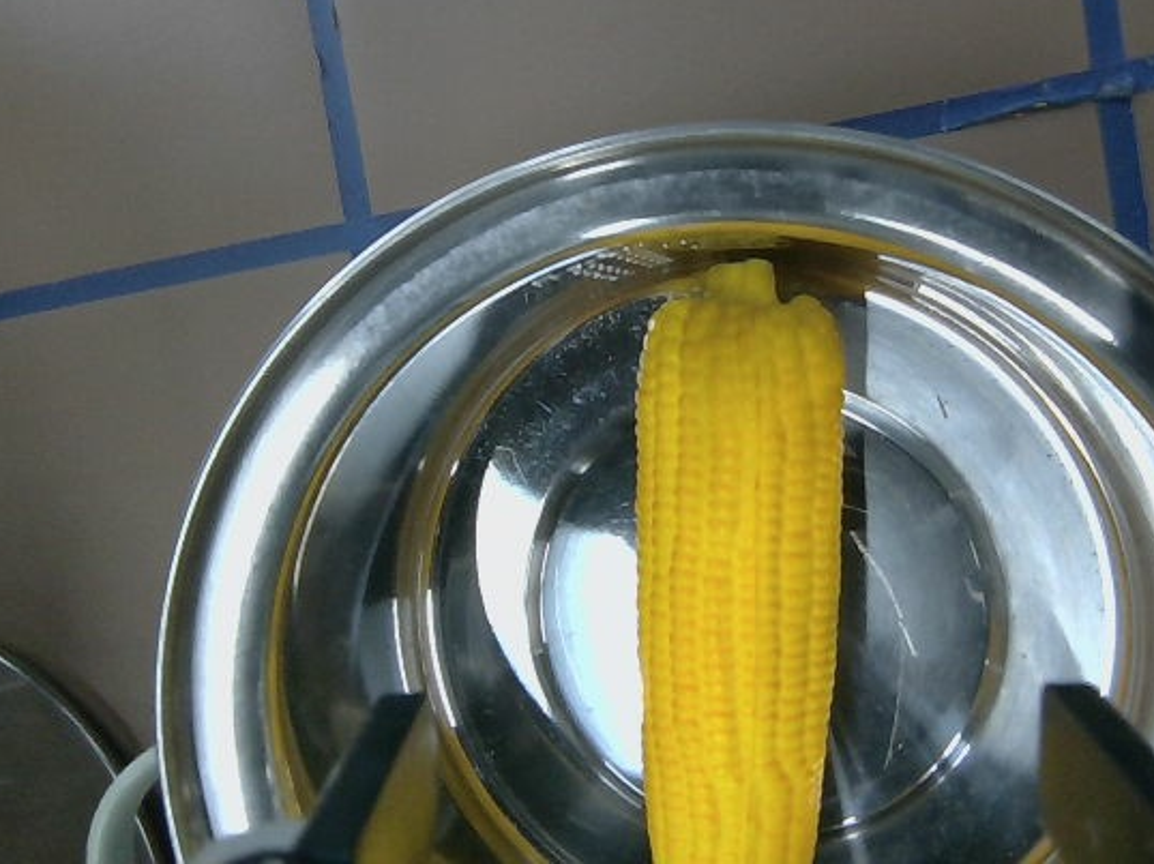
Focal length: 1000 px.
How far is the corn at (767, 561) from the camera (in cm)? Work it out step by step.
Actual size ~ 4.6 cm
Opposite edges: (640, 561), (839, 561)
Size in pixels = 839 - 640 = 199 px
Distance = focal length * actual size / size in pixels = 1000 * 4.6 / 199 = 23.1 cm
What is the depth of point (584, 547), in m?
0.29
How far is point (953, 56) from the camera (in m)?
0.30
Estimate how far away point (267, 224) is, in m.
0.34
